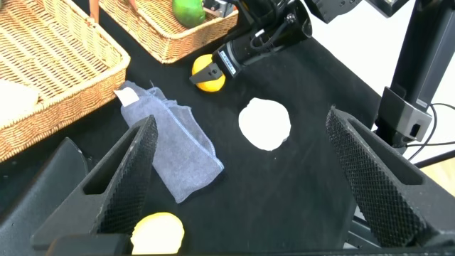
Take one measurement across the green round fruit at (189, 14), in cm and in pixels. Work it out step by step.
Physical span ≈ 6.7 cm
Opposite edges: (174, 14), (205, 14)
Span in pixels = 205 - 174 = 31 px
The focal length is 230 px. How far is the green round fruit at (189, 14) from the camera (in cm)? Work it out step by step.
Depth = focal length · physical span / span in pixels = 230 · 6.7 / 31 = 49.7 cm
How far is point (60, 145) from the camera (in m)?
0.282
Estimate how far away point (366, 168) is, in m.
0.090
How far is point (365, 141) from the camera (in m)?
0.095
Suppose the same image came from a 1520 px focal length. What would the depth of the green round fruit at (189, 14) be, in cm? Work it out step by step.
Depth = focal length · physical span / span in pixels = 1520 · 6.7 / 31 = 328.5 cm
